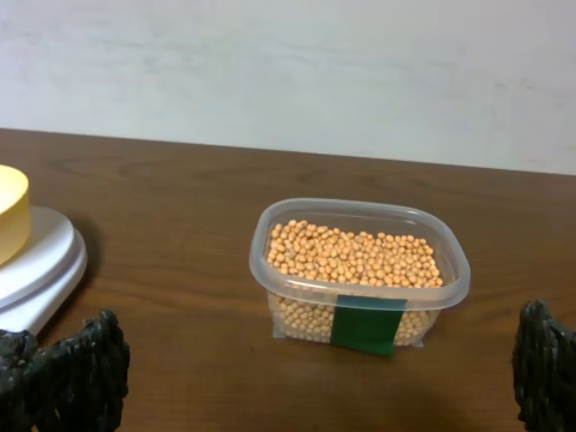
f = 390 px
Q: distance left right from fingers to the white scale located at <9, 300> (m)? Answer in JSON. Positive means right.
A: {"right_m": -0.210}
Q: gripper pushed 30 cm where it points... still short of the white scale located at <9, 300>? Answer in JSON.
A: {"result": false}
